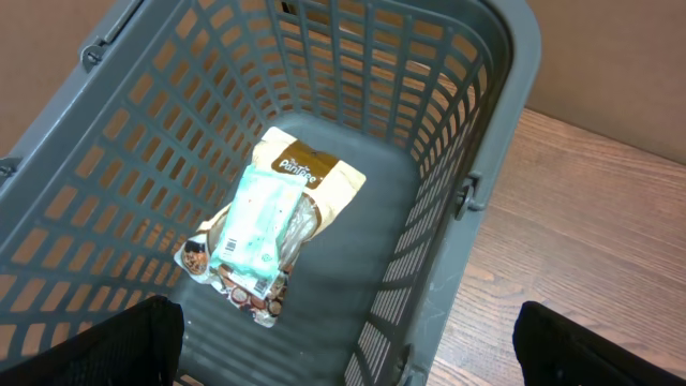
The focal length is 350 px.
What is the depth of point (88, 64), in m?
0.25
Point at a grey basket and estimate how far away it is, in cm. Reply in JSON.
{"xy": [393, 79], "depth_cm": 35.8}
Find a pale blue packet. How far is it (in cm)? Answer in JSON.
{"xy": [270, 189], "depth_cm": 41.7}
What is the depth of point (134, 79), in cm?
28.3
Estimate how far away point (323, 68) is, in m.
0.39
